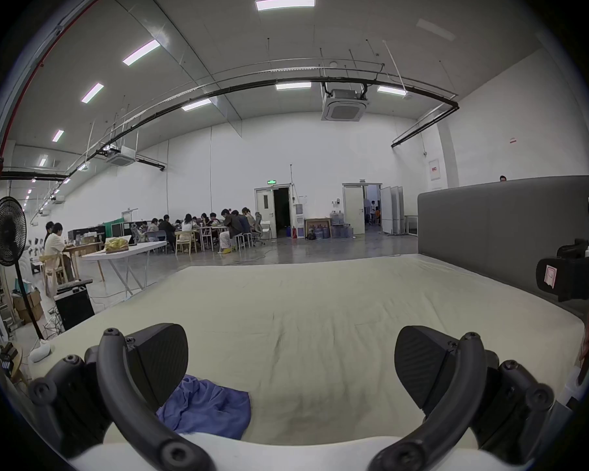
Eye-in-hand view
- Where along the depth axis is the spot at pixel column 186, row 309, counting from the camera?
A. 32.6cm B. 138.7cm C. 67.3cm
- C. 67.3cm
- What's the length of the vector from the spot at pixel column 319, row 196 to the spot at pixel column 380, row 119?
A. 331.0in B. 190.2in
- B. 190.2in
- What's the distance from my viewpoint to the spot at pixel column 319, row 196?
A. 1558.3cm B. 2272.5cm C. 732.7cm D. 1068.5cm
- C. 732.7cm
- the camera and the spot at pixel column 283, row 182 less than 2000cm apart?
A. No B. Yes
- B. Yes
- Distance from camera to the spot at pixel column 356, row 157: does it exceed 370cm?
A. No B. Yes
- B. Yes
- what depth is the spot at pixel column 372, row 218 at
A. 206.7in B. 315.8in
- B. 315.8in
